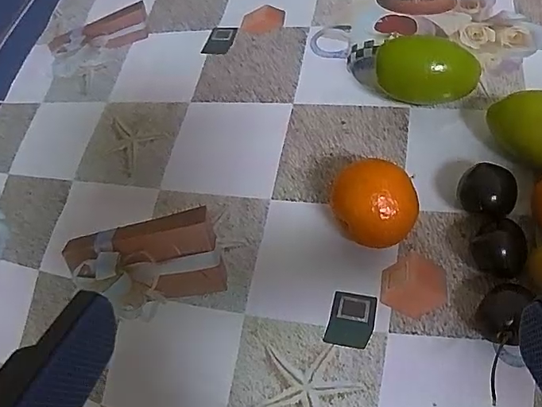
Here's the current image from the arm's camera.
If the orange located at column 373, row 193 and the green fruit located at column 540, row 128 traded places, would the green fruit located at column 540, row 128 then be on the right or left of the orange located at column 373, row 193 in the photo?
left
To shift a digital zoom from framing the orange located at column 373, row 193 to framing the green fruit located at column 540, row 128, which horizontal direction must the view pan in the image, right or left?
right
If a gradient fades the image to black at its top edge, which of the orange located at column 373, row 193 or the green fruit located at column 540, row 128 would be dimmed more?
the green fruit
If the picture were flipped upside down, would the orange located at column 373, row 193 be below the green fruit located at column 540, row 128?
no
